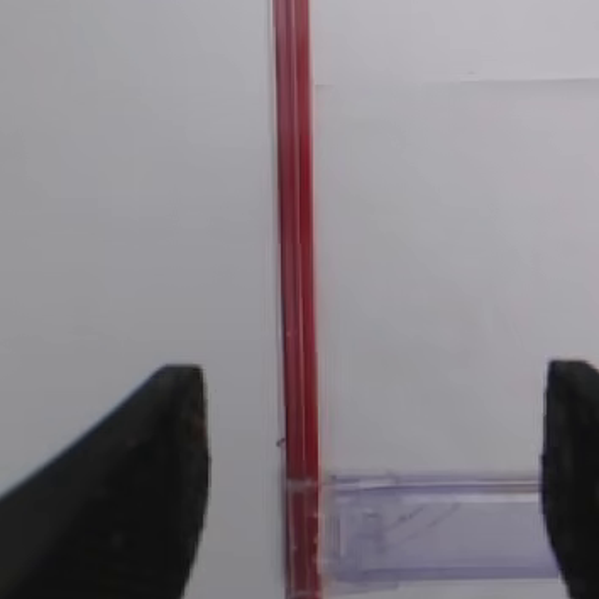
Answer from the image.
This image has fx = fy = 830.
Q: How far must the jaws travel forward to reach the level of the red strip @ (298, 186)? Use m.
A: 0.139
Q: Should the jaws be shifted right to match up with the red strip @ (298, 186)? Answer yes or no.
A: no
